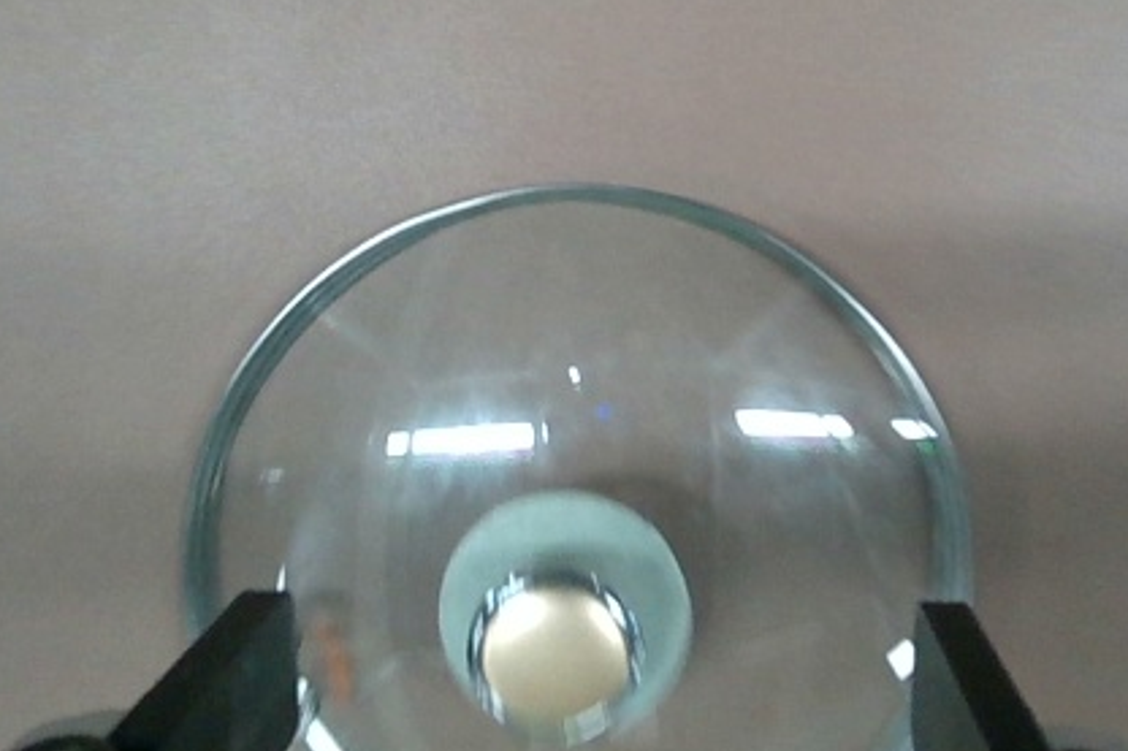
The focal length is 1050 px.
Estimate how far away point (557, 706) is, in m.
0.270
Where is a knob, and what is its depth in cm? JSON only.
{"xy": [551, 646], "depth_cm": 26.9}
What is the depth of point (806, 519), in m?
0.330
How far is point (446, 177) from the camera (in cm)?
32.2
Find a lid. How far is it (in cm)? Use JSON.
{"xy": [587, 334], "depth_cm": 32.6}
